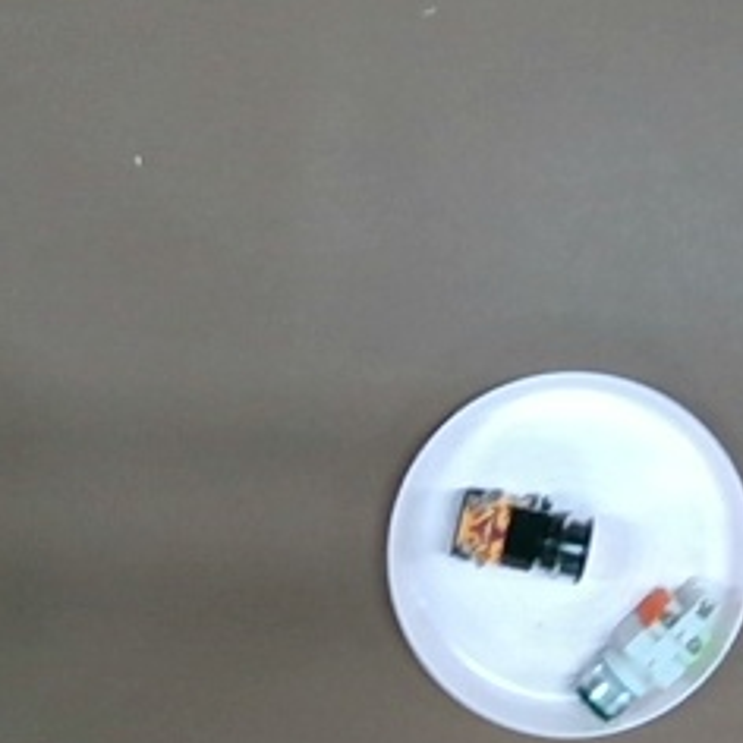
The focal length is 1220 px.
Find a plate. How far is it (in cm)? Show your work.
Location: (593, 442)
Edge pixels: (571, 373), (571, 738)
Size in pixels = 738 - 373 = 365 px
True size ≈ 18.5 cm
Distance from the camera = focal length * true size / size in pixels = 1220 * 18.5 / 365 = 61.8 cm
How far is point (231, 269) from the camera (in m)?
0.63
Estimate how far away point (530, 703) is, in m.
0.62
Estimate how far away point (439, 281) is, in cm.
62.8
